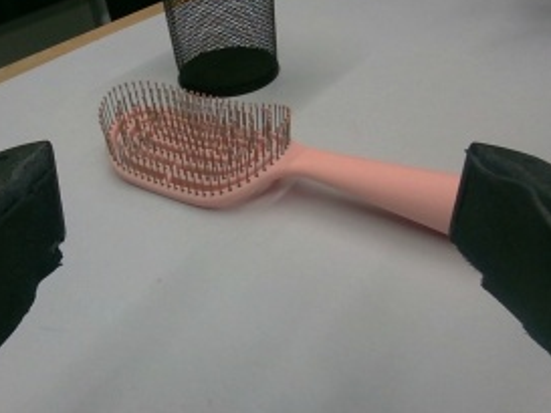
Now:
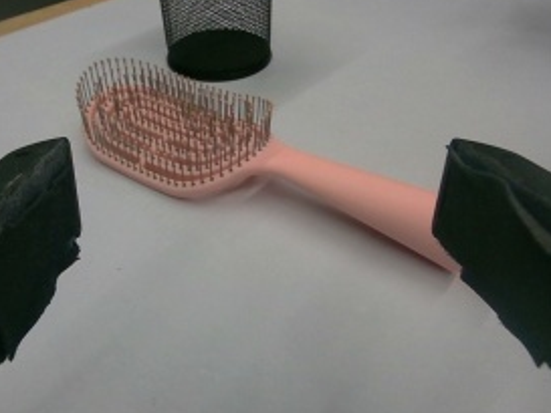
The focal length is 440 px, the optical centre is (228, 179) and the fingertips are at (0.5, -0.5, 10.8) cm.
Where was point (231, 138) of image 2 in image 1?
[252, 145]
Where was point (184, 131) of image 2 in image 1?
[206, 144]
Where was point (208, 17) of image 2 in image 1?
[215, 36]
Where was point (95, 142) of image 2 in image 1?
[121, 163]
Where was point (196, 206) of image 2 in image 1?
[225, 214]
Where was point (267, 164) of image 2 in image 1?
[292, 165]
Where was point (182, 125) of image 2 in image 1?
[204, 139]
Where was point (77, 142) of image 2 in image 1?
[102, 164]
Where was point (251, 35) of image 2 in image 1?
[257, 50]
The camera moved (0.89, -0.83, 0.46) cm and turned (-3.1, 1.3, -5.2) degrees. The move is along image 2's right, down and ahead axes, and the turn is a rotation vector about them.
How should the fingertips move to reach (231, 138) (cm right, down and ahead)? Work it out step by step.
In image 1: (252, 145)
Lens distortion: small
With the camera's turn undone = (252, 145) rotated by (3.1, -1.3, 5.2) degrees = (246, 123)
Disparity in x = 246 − 231 = 15 px
Pixels from centre = 246 − 228 = 18 px
Depth = (focal length × move right − pixels from centre × move ahead) / disparity = (440 × 0.89 − 18 × 0.46) / 15 = (391.6 − 8.28) / 15 = 383.32 / 15 = 25.6 cm
Right of the camera = (x − centre x) × depth / focal length = (231 − 228) × 25.6 / 440 = 0.2 cm
Down from the camera = (y − centre y) × depth / focal length = (138 − 179) × 25.6 / 440 = -2.4 cm
From the fingertips = (right, down, depth) − fingertips = (0.2, -2.4, 25.6) − (0.5, -0.5, 10.8) = (-0.3, -1.9, 14.8) cm
Would the fingertips close on that exact spot? no
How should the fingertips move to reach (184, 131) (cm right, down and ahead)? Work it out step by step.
In image 1: (206, 144)
Lens distortion: small
With the camera's turn undone = (206, 144) rotated by (3.1, -1.3, 5.2) degrees = (200, 118)
Disparity in x = 200 − 184 = 16 px
Pixels from centre = 200 − 228 = -28 px
Depth = (focal length × move right − pixels from centre × move ahead) / disparity = (440 × 0.89 − (-28) × 0.46) / 16 = (391.6 − (-12.88)) / 16 = 404.48 / 16 = 25.3 cm
Right of the camera = (x − centre x) × depth / focal length = (184 − 228) × 25.3 / 440 = -2.5 cm
Down from the camera = (y − centre y) × depth / focal length = (131 − 179) × 25.3 / 440 = -2.8 cm
From the fingertips = (right, down, depth) − fingertips = (-2.5, -2.8, 25.3) − (0.5, -0.5, 10.8) = (-3.0, -2.3, 14.5) cm
Would the fingertips close on that exact spot? no
